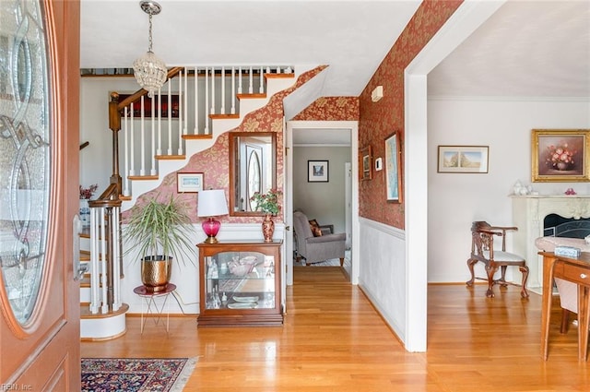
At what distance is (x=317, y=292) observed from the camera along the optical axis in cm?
417

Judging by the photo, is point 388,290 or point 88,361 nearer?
point 88,361

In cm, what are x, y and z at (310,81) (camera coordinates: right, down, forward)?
(16, -117, 341)

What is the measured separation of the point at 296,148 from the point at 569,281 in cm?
569

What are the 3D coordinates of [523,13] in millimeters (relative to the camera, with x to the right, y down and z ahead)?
(1606, -1285, 2348)

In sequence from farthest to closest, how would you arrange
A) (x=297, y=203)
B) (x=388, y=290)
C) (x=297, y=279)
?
(x=297, y=203) > (x=297, y=279) > (x=388, y=290)

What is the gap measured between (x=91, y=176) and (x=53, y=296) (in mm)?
4232

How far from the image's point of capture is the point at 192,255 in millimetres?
3438

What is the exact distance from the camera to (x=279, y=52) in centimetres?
307

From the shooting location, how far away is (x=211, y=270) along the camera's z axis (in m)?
3.21

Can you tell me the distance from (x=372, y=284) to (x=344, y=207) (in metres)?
3.93

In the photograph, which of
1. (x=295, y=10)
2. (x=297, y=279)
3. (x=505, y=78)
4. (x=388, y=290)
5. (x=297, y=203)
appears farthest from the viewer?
(x=297, y=203)

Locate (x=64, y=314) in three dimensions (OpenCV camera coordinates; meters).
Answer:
(-0.66, 0.34, 0.96)

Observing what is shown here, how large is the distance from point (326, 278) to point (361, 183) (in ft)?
4.98

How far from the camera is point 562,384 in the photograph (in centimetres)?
220

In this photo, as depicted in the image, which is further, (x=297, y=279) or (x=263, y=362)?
(x=297, y=279)

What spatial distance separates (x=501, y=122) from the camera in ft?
14.8

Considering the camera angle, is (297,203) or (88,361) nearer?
(88,361)

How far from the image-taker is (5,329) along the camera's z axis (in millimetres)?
667

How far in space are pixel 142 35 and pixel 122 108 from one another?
0.97 m

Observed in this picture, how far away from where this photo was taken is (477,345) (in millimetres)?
2734

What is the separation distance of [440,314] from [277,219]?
1.91 metres

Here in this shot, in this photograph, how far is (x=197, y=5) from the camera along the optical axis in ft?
7.51
